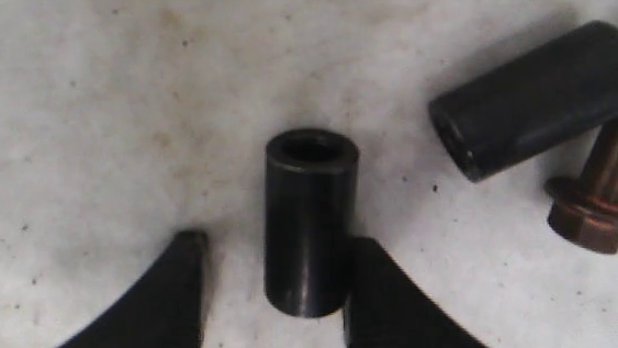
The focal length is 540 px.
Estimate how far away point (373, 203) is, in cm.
11.8
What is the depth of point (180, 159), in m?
0.108
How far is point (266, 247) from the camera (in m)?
0.107
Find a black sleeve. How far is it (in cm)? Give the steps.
Position in the image: (310, 223)
Opposite edges: (303, 316), (313, 128)
Apparent size = √((313 - 303)² + (316 - 128)²) = 188 px
Actual size ≈ 3.7 cm
Depth = focal length · actual size / apparent size = 540 · 3.7 / 188 = 10.6 cm
